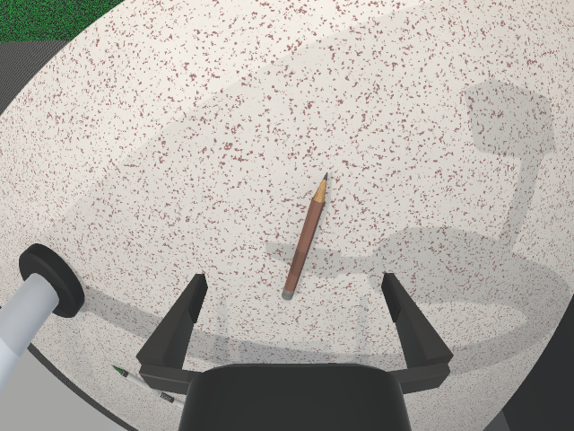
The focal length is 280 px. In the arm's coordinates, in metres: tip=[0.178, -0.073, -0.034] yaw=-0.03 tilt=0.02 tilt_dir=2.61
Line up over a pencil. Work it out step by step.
Pencil: at (305, 240)
Going straight down, the gripper lands at: (295, 237)
Offset right in the picture ≈ 0.006 m
Offset up in the picture ≈ 0.003 m
Picture right, in the arm's axes = (cos(yaw), sin(yaw)) = (cos(-0.03), sin(-0.03)) = (1.000, -0.030)
Picture up, in the arm's axes = (-sin(yaw), cos(yaw)) = (0.030, 1.000)
Move = offset right × picture right + offset up × picture up = 0.006 × (1.000, -0.030) + 0.003 × (0.030, 1.000) = (0.006, 0.003) m
Target = tip + move = (0.178, -0.073) + (0.006, 0.003) = (0.184, -0.070) m
Distance to move = √(0.006² + 0.003²) = 0.007 m
Lined up before moving (within 0.02 m)? 0.007 < 0.02, so yes
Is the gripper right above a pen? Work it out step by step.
Pen: at (145, 386)
Going straight down, the gripper lands at: (295, 237)
Offset right in the picture ≈ -0.213 m
Offset up in the picture ≈ -0.256 m
Picture right, in the arm's axes = (cos(yaw), sin(yaw)) = (cos(-0.03), sin(-0.03)) = (1.000, -0.030)
Picture up, in the arm's axes = (-sin(yaw), cos(yaw)) = (0.030, 1.000)
Move = offset right × picture right + offset up × picture up = -0.213 × (1.000, -0.030) + (-0.256) × (0.030, 1.000) = (-0.221, -0.250) m
Target = tip + move = (0.178, -0.073) + (-0.221, -0.250) = (-0.043, -0.323) m
Distance to move = √((-0.221)² + (-0.250)²) = 0.334 m
Lined up (within 0.02 m)? 0.334 ≥ 0.02, so no
